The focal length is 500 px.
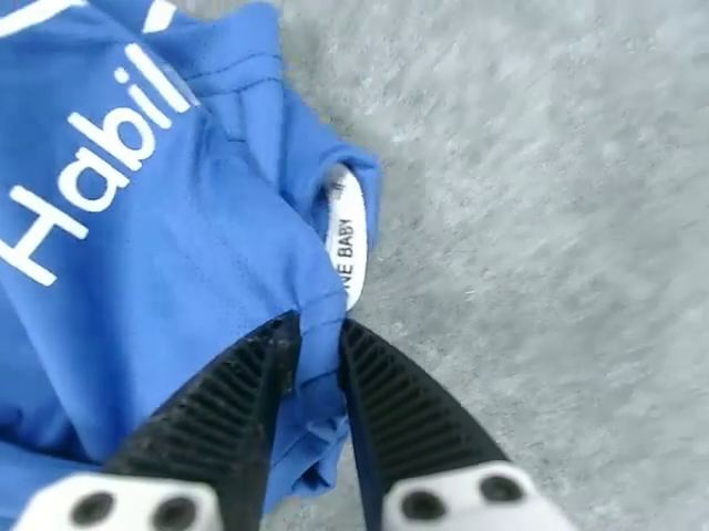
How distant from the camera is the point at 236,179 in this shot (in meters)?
0.136

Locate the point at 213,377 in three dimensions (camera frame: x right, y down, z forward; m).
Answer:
(-0.028, 0.025, 0.104)

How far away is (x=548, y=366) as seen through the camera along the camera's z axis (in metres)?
0.185

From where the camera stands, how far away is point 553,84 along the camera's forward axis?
158 mm

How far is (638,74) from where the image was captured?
0.524ft

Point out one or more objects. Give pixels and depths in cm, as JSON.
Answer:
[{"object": "white label", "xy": [350, 238], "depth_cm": 14.5}]

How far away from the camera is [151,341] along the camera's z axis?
14.0 cm

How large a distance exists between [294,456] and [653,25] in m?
0.169

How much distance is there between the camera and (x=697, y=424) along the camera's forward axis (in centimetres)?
19.9

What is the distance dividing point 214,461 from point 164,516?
0.013 meters

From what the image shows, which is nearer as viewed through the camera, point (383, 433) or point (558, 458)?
point (383, 433)

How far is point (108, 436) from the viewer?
0.140 meters

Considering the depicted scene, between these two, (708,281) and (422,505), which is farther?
(708,281)

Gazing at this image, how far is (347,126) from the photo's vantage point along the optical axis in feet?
0.510

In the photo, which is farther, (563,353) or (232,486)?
(563,353)

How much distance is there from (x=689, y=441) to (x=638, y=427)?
25 millimetres

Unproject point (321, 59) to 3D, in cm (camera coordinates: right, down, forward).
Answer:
(-0.8, -5.9, 15.0)

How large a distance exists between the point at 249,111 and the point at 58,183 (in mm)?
53
